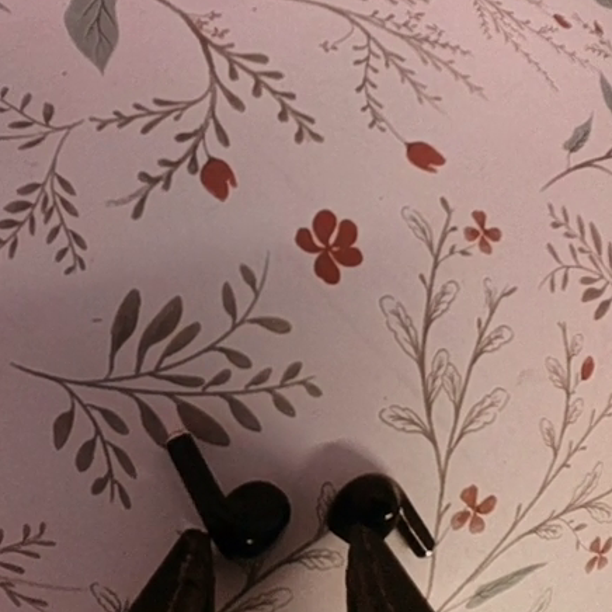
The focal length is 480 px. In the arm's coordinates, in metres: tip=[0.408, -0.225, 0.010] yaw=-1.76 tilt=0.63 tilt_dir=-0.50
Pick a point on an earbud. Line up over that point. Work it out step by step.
Earbud: at (372, 501)
Spot straight below the gripper: (275, 540)
Offset right in the picture ≈ 0.022 m
Offset up in the picture ≈ 0.007 m
Picture right, in the arm's axes = (cos(yaw), sin(yaw)) = (cos(-1.76), sin(-1.76)) = (-0.188, -0.982)
Picture up, in the arm's axes = (-sin(yaw), cos(yaw)) = (0.982, -0.188)
Move = offset right · picture right + offset up · picture up = 0.022 · (-0.188, -0.982) + 0.007 · (0.982, -0.188) = (0.003, -0.023) m
New position = tip + move = (0.408, -0.225) + (0.003, -0.023) = (0.411, -0.248) m
Distance to move = √(0.003² + (-0.023)²) = 0.023 m
Already lined up (within 0.02 m)? 0.023 ≥ 0.02, so no
